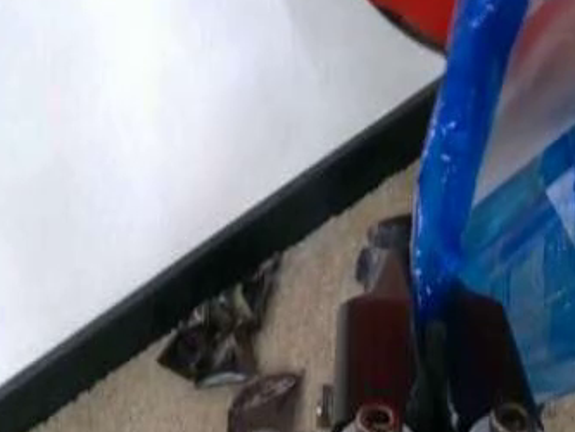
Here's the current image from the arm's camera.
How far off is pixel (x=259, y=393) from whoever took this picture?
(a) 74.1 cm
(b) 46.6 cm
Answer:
b
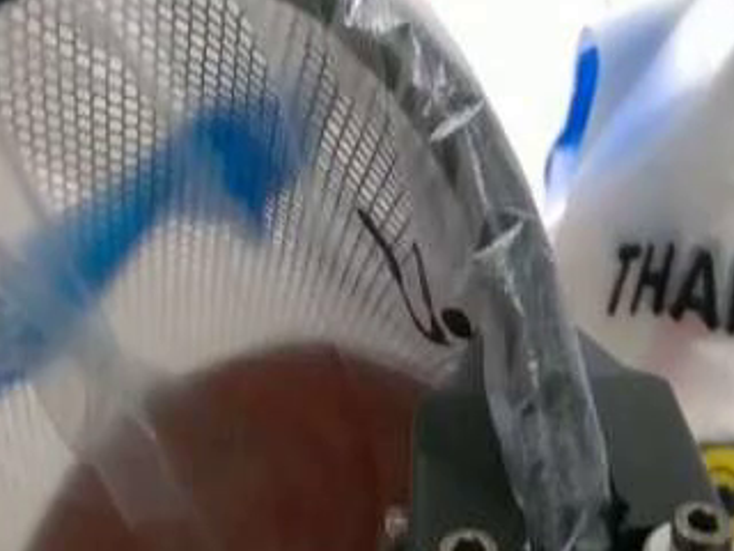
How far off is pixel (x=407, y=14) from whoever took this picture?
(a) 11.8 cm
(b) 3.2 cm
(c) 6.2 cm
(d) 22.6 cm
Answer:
a
